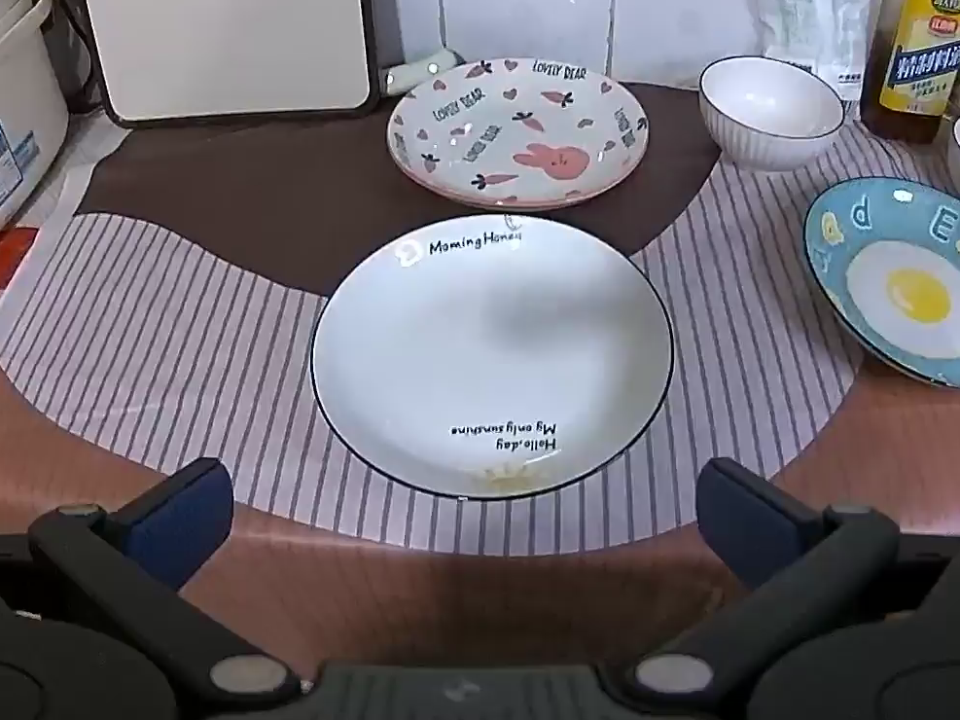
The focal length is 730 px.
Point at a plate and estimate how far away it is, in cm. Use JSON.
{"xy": [488, 355], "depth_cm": 45.5}
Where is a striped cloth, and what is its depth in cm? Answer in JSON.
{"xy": [148, 346], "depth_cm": 48.2}
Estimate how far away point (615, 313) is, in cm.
45.5
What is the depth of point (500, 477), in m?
0.400
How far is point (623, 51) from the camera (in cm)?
63.0
